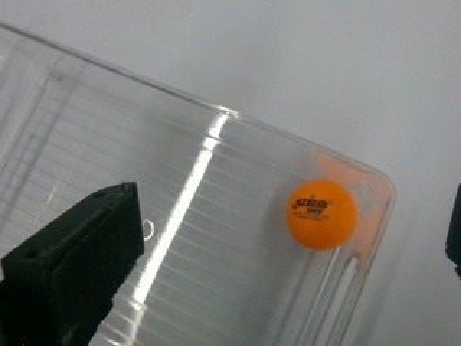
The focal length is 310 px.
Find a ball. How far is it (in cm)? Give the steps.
Location: (319, 214)
Edge pixels: (284, 214), (356, 214)
Size in the image = 356 − 284 = 72 px
True size ≈ 3.8 cm
Distance = focal length × true size ÷ size in the image = 310 × 3.8 ÷ 72 = 16.4 cm
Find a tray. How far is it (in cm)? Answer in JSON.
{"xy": [221, 111], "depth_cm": 22.5}
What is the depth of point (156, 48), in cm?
23.8
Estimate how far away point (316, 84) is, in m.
0.220
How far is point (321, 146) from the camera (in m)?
0.214
